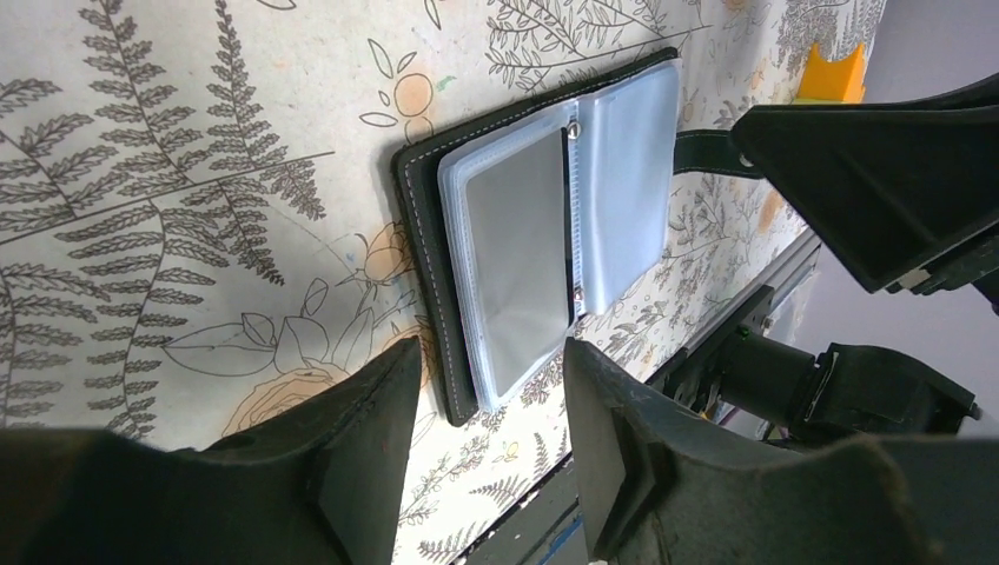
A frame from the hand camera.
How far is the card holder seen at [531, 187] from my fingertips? Around 2.3 inches
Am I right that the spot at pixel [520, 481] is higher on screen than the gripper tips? No
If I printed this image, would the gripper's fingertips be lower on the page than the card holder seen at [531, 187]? Yes
